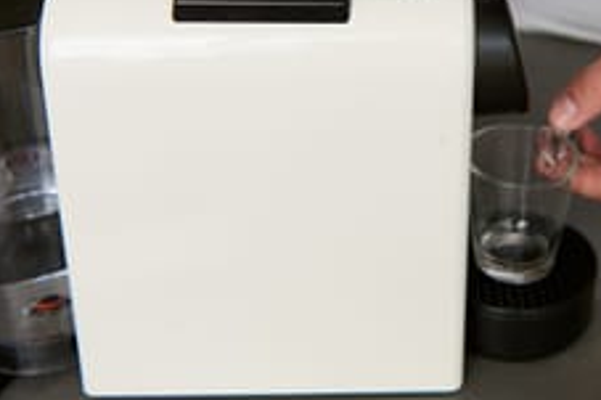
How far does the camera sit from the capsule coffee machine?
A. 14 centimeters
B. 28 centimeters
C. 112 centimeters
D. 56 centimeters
D. 56 centimeters
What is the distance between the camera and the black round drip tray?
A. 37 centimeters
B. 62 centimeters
B. 62 centimeters
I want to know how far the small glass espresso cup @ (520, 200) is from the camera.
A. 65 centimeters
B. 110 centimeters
A. 65 centimeters
